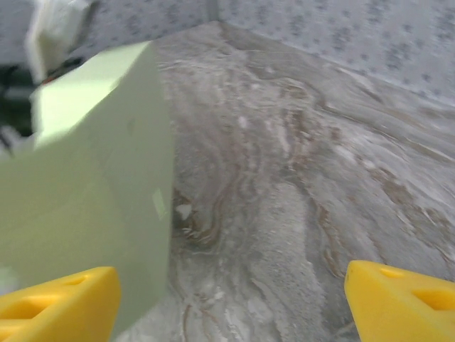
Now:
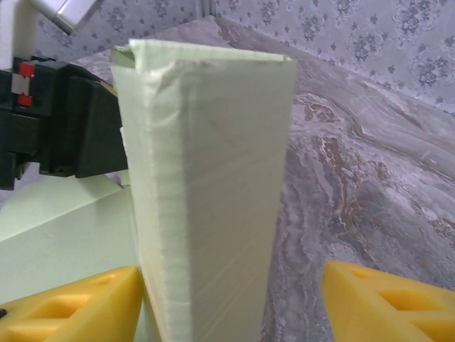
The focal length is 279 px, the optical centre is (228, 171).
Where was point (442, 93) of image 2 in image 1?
[407, 75]
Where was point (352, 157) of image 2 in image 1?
[313, 123]
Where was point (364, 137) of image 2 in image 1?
[327, 109]
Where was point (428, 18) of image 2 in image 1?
[388, 8]
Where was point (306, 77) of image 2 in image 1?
[287, 65]
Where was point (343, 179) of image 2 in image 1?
[300, 139]
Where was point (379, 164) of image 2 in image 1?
[335, 128]
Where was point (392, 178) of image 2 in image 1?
[343, 138]
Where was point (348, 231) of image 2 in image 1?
[295, 175]
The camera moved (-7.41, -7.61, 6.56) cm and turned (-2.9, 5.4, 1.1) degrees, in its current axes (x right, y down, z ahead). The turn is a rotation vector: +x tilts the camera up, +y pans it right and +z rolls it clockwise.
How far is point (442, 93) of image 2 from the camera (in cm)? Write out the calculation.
Same point in image 1: (407, 75)
Lens distortion: small
With the camera's turn undone = (407, 75) rotated by (2.9, -5.4, -1.1) degrees = (373, 61)
Disparity in x = 373 − 442 = -69 px
Pixels from centre = 373 − 228 = 145 px
Depth = (focal length × move right − pixels from centre × move ahead) ÷ disparity = (279 × (-7.41) − 145 × 6.56) ÷ (-69) = (-2067.39 − 951.2) ÷ (-69) = -3018.59 ÷ (-69) = 43.7 cm
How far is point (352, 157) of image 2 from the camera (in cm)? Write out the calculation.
Same point in image 1: (313, 123)
Lens distortion: small
With the camera's turn undone = (313, 123) rotated by (2.9, -5.4, -1.1) degrees = (285, 108)
Disparity in x = 285 − 352 = -67 px
Pixels from centre = 285 − 228 = 57 px
Depth = (focal length × move right − pixels from centre × move ahead) ÷ disparity = (279 × (-7.41) − 57 × 6.56) ÷ (-67) = (-2067.39 − 373.92) ÷ (-67) = -2441.31 ÷ (-67) = 36.4 cm
